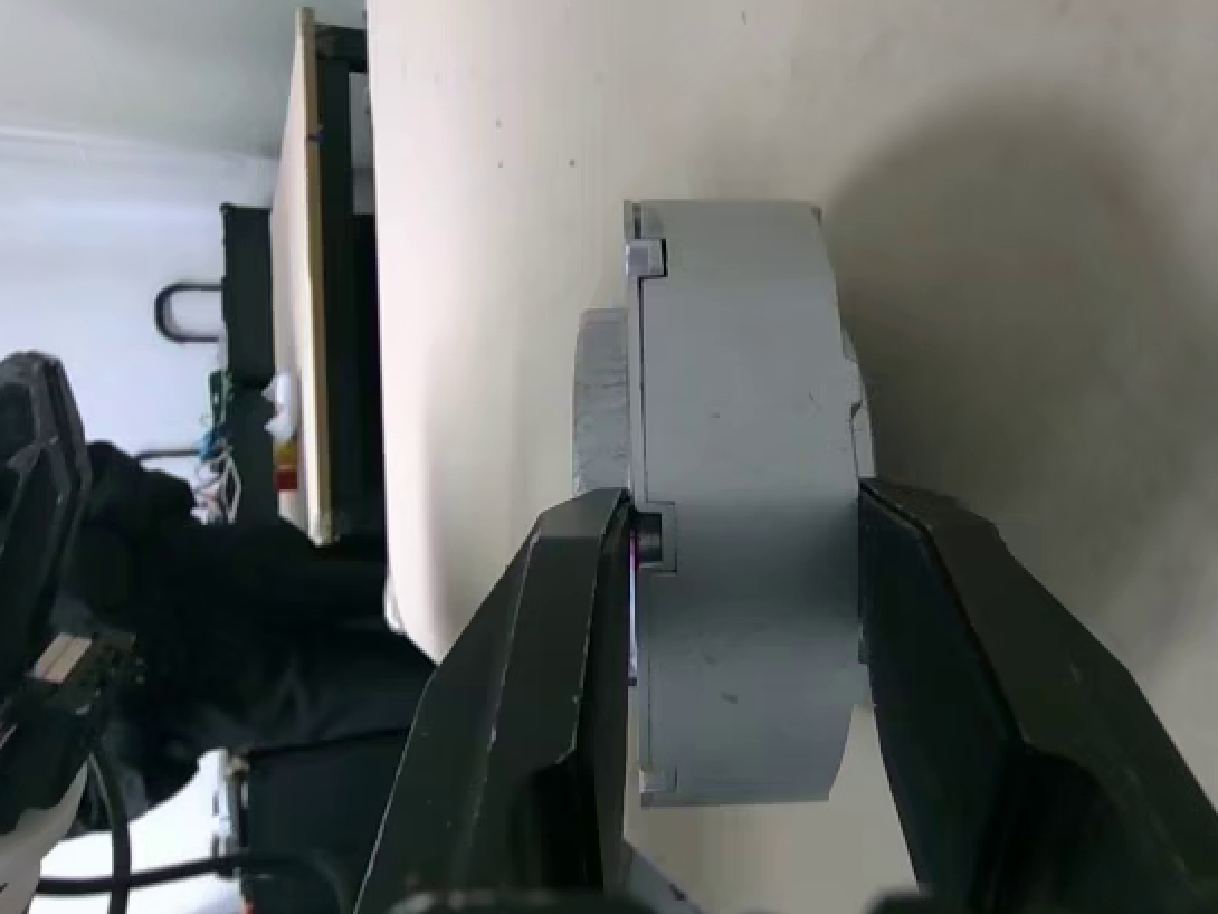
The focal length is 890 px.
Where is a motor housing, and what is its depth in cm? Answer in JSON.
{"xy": [749, 617], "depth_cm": 9.5}
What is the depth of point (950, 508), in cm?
8.4
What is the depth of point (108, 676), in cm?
19.9
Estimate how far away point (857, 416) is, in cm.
9.7
